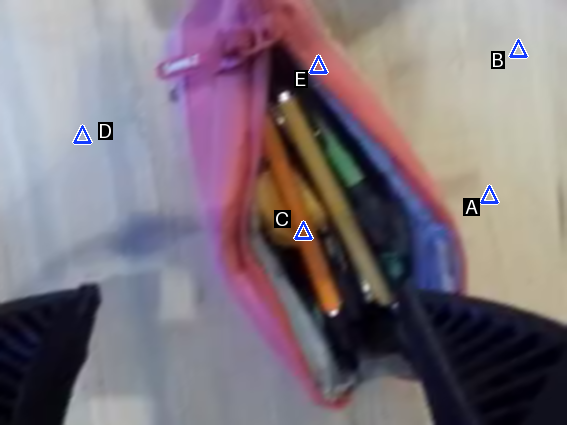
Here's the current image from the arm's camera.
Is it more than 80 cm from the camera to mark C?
no
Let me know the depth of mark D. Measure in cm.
36.3 cm
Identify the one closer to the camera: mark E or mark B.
mark E
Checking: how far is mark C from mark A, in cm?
11.9 cm
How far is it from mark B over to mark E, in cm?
15.7 cm
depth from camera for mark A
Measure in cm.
38.6 cm
